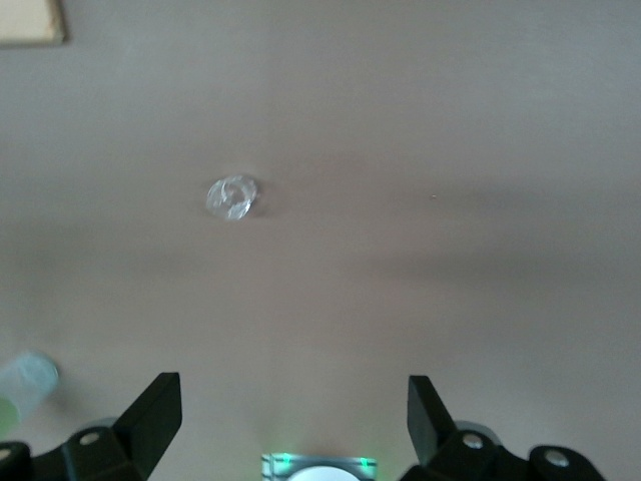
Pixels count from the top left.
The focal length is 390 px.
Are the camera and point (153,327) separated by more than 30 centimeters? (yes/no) yes
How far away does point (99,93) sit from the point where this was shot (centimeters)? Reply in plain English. About 47.1 centimeters from the camera.
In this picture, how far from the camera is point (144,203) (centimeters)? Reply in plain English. That's 51.7 centimeters.
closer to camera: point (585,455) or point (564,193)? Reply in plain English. Pretty sure it's point (564,193).
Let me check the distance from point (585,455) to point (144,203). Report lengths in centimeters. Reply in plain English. It's about 80.6 centimeters.
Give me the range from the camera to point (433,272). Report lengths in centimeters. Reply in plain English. 54.2 centimeters from the camera.
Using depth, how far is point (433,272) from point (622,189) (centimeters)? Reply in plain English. It comes to 26.3 centimeters.
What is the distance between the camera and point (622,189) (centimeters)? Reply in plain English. Close to 49.8 centimeters.
